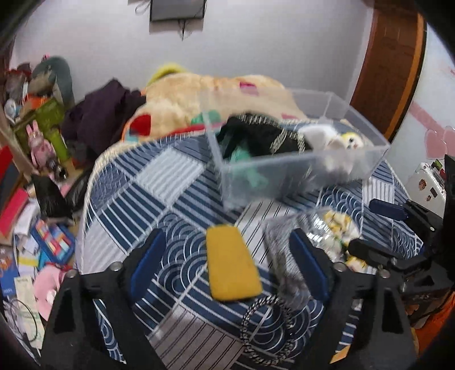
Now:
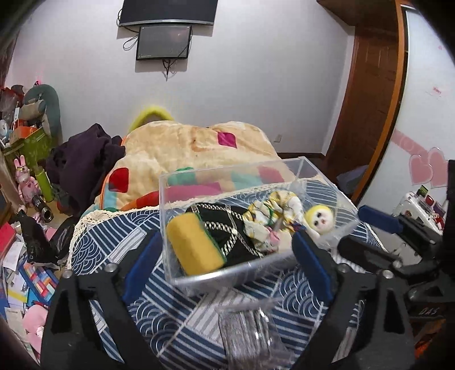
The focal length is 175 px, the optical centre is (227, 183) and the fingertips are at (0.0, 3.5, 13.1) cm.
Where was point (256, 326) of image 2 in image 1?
[312, 231]
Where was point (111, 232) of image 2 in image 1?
[138, 157]
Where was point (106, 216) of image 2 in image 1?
[131, 146]
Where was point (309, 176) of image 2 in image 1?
[336, 117]
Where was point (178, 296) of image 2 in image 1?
[216, 210]
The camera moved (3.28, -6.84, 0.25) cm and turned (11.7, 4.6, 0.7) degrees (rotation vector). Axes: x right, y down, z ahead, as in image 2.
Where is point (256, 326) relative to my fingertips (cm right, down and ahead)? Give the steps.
Same point in image 1: (312, 231)
Lens distortion: too large to triangulate
Depth by eye: about 12.1 cm
Right of the camera: about 2.8 cm
Down from the camera: about 13.4 cm
From the fingertips = (right, down, depth) - fingertips = (2.8, 13.4, 12.1) - (0.0, 3.5, 13.1) = (2.8, 9.9, -1.0) cm
Between the fingers? no
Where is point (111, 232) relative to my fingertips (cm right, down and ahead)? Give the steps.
Same point in image 1: (138, 157)
Lens distortion: too large to triangulate
Depth by eye: about 22.7 cm
Right of the camera: about -18.4 cm
Down from the camera: about 7.7 cm
From the fingertips = (right, down, depth) - fingertips = (-18.4, 7.7, 22.7) - (0.0, 3.5, 13.1) = (-18.4, 4.2, 9.6) cm
Between the fingers? no
